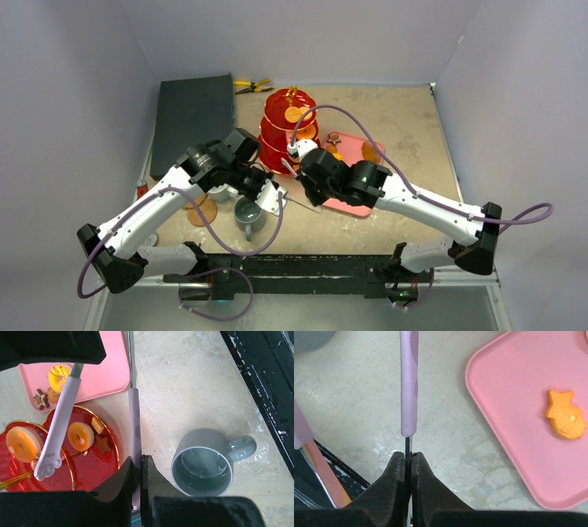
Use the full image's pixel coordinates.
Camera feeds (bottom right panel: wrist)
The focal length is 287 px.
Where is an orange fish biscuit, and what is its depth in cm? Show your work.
Pixel: (566, 414)
Endpoints: (553, 389), (574, 439)
Size in pixels = √((574 − 553)² + (439 − 389)²) = 54 px
Actual size ≈ 6.1 cm
Distance from the camera = focal length × actual size ÷ size in pixels = 287 × 6.1 ÷ 54 = 32.4 cm
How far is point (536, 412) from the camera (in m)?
0.332
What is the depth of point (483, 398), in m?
0.333
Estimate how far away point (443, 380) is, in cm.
33.3
